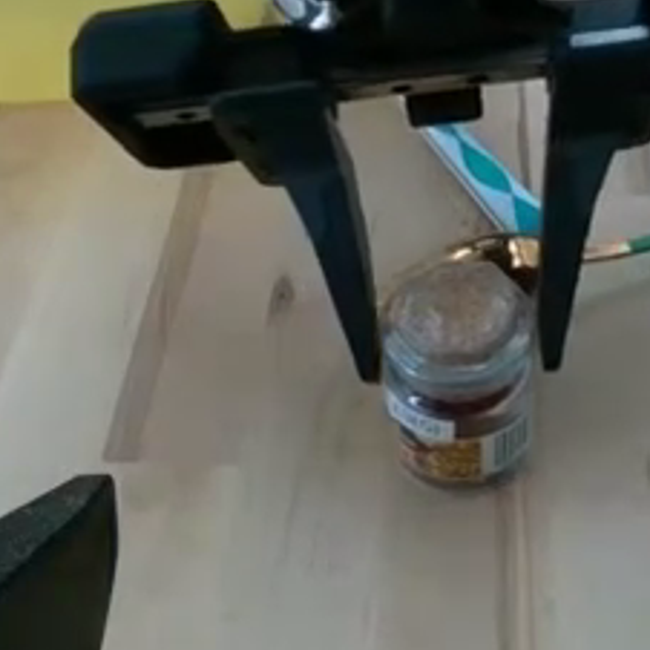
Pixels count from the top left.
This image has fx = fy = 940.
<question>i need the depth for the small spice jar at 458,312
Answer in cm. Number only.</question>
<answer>22.3</answer>
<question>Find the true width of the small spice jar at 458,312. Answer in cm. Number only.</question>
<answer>3.6</answer>
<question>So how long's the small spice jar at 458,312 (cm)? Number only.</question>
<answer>5.9</answer>
